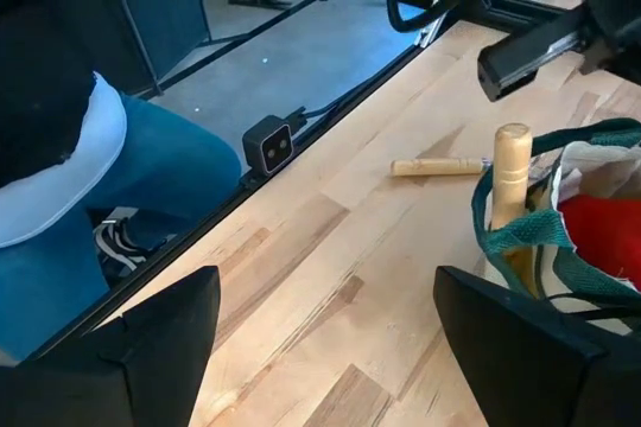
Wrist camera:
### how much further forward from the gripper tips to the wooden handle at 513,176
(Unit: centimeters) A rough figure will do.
7 cm

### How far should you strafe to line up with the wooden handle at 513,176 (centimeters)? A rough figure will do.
right by 9 cm

